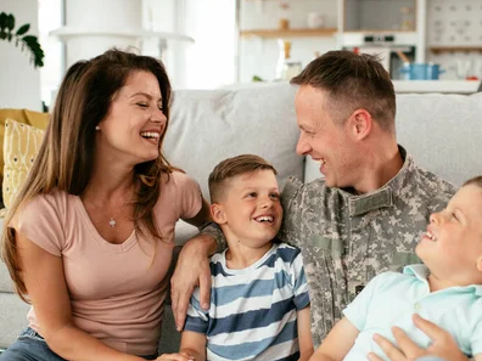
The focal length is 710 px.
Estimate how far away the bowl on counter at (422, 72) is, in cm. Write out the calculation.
Endpoints: (400, 71), (440, 71)
Physical size ~ 34.4 cm
Apparent size = 440 - 400 = 40 px
Distance = focal length * physical size / apparent size = 710 * 34.4 / 40 = 610.6 cm
